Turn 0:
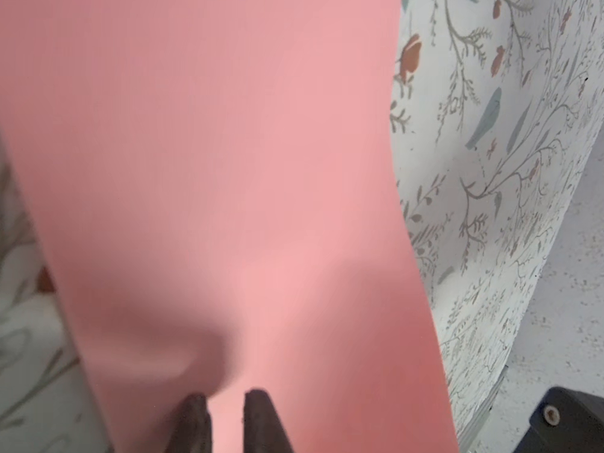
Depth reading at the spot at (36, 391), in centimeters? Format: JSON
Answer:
{"value_cm": 6.2}
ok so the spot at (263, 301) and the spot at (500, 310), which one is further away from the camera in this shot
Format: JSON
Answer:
{"value": "spot at (500, 310)"}
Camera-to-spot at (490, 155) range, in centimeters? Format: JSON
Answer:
{"value_cm": 21.9}
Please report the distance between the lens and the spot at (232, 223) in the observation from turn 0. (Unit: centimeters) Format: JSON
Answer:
{"value_cm": 8.1}
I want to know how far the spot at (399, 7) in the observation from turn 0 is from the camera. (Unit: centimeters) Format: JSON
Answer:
{"value_cm": 10.4}
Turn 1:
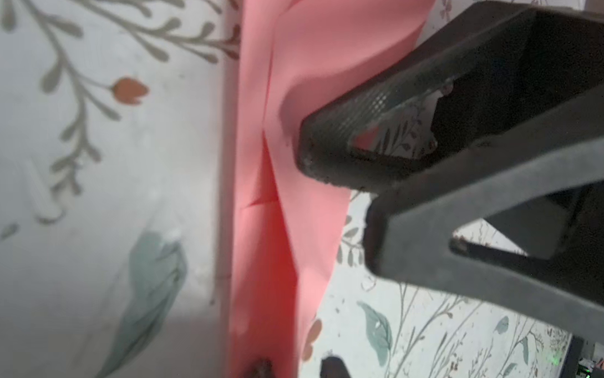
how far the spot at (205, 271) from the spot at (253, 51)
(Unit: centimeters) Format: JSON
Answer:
{"value_cm": 4.9}
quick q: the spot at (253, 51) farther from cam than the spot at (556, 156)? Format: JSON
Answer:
{"value": true}
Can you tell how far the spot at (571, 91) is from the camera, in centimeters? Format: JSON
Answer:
{"value_cm": 10.5}
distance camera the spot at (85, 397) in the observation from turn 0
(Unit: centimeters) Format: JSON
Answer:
{"value_cm": 7.0}
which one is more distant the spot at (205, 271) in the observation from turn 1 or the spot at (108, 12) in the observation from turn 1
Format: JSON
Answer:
{"value": "spot at (205, 271) in the observation from turn 1"}
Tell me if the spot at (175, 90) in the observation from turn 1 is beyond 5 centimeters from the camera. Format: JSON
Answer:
{"value": true}
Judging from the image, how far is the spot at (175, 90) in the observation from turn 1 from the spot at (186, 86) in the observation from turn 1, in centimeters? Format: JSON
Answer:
{"value_cm": 0.3}
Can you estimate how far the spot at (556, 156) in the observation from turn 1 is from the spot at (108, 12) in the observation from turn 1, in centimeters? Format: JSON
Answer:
{"value_cm": 8.3}
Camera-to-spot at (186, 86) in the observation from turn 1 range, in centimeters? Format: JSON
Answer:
{"value_cm": 7.8}
